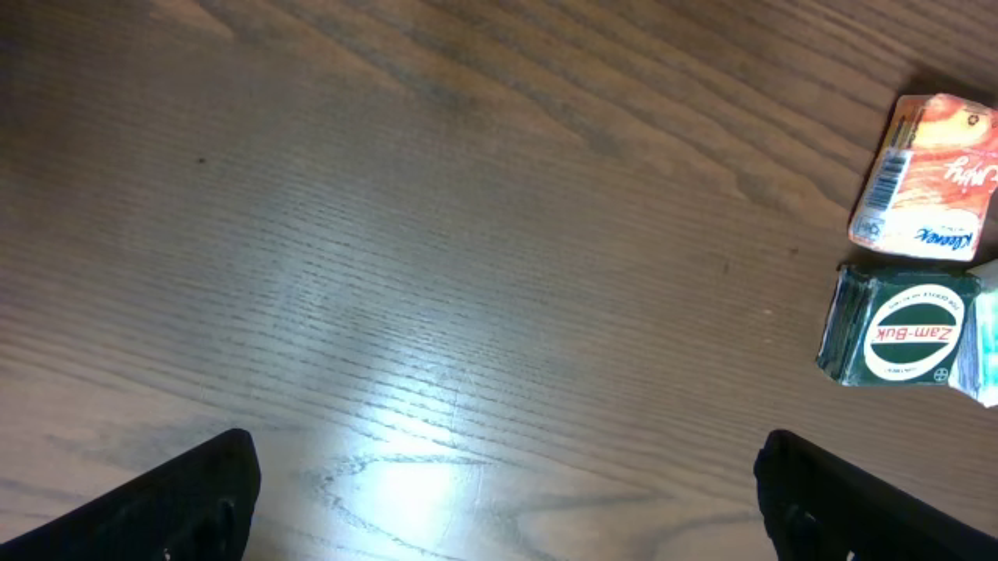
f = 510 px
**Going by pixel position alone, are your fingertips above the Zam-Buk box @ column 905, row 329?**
nope

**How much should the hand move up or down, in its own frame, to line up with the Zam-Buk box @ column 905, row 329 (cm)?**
down: 6.6cm

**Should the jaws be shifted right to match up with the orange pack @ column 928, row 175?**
yep

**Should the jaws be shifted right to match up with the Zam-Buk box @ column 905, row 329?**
yep

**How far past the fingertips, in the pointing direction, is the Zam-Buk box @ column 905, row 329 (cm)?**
about 15.5cm

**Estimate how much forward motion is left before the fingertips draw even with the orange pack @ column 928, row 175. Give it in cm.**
about 16.3cm

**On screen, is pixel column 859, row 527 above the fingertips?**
nope

